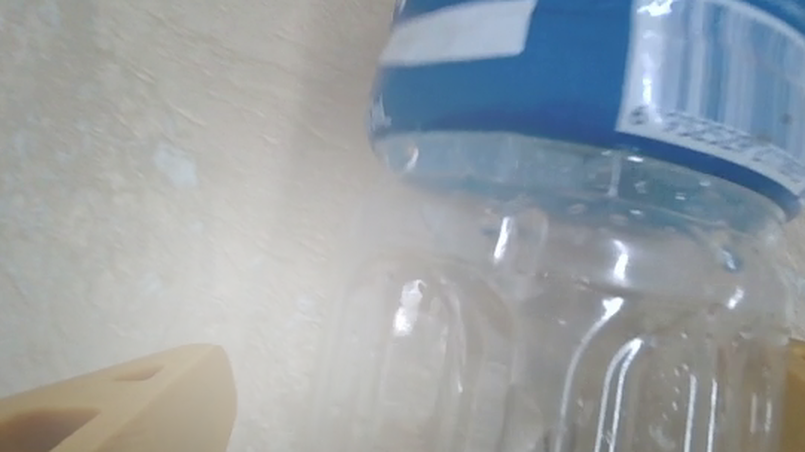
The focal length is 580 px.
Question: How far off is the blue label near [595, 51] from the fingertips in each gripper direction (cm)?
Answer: Right 1.3 centimetres / up 5.3 centimetres / back 0.6 centimetres.

